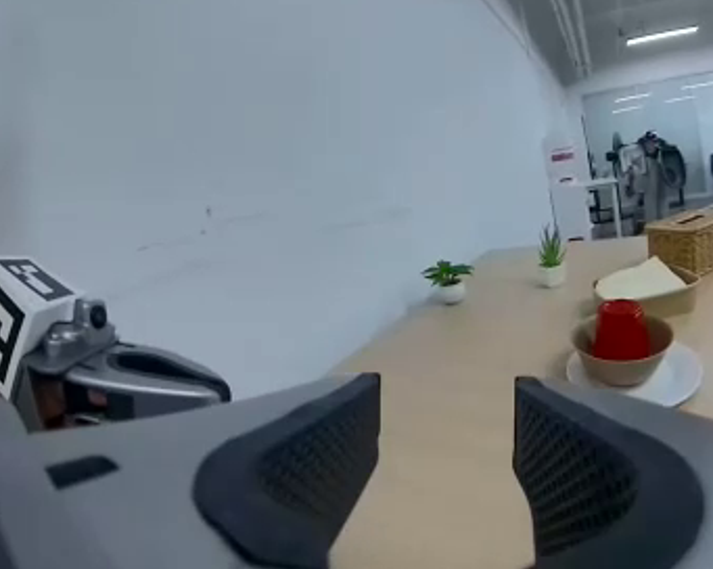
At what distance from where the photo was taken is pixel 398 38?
0.769m

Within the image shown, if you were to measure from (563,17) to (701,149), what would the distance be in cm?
297.7

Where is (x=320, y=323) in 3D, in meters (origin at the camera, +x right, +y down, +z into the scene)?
(-0.066, 0.071, 0.601)

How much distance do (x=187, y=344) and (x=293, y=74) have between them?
19.69 inches

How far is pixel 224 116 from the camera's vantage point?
462mm

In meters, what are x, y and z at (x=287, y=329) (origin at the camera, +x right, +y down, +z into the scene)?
(-0.116, 0.076, 0.553)

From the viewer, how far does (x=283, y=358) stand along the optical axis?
546 mm

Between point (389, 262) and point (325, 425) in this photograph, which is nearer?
point (325, 425)

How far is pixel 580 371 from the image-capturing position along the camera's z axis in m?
0.314

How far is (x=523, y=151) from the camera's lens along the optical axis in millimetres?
1706

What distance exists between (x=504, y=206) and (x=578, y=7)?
3.065 meters

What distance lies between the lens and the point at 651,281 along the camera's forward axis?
354 mm

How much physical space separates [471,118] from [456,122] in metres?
0.164

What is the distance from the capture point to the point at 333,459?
0.277 ft

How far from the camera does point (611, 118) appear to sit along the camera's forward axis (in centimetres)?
321.9

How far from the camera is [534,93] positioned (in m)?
2.102

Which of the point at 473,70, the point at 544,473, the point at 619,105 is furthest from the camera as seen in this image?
the point at 619,105

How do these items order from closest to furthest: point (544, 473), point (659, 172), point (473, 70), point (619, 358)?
1. point (544, 473)
2. point (619, 358)
3. point (473, 70)
4. point (659, 172)

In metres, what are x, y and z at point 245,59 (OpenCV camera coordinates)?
(-0.214, -0.373, 0.473)

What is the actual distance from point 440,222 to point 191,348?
722 mm

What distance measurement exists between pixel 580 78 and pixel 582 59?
297 millimetres

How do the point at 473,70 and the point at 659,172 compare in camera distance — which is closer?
the point at 473,70

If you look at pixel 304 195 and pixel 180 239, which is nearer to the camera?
pixel 180 239
